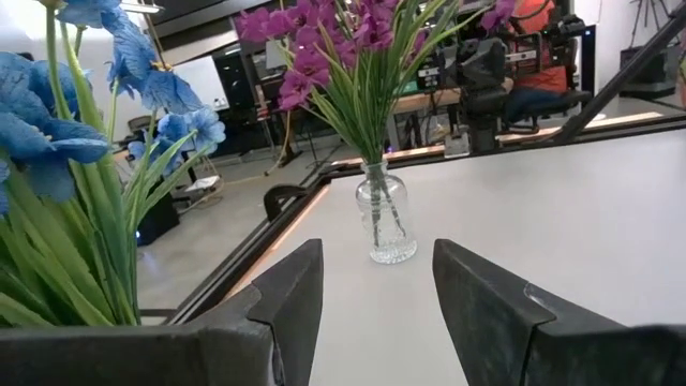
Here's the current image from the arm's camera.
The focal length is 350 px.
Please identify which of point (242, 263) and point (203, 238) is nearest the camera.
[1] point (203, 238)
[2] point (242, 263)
2
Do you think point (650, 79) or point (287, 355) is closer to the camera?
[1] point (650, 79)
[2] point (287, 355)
2
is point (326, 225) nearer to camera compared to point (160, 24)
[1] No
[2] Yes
2
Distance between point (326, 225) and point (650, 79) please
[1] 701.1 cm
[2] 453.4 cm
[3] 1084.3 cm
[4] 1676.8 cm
2
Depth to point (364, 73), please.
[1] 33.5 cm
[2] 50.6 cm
1
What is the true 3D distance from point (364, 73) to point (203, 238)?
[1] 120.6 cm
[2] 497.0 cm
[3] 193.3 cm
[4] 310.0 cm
4
